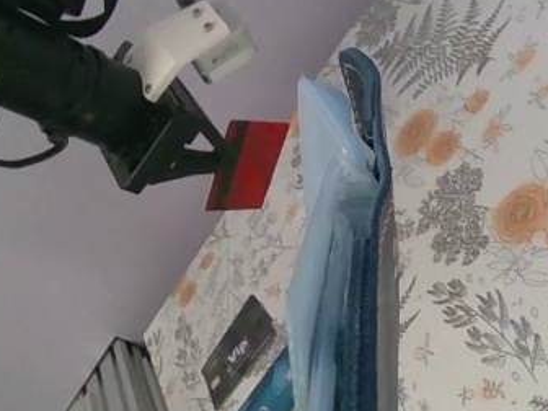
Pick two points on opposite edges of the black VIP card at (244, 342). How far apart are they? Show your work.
True size ≈ 8.7 cm
Opposite edges: (210, 394), (265, 311)
Size in pixels = √((265 - 210)² + (394 - 311)²) = 100 px
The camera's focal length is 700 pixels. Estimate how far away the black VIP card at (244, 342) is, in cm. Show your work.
Distance from the camera = focal length × true size / size in pixels = 700 × 8.7 / 100 = 60.9 cm
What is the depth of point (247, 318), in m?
0.609
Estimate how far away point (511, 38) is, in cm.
49.5
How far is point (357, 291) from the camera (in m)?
0.097
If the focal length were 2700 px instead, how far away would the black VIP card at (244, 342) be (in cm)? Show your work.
Distance from the camera = focal length × true size / size in pixels = 2700 × 8.7 / 100 = 234.9 cm
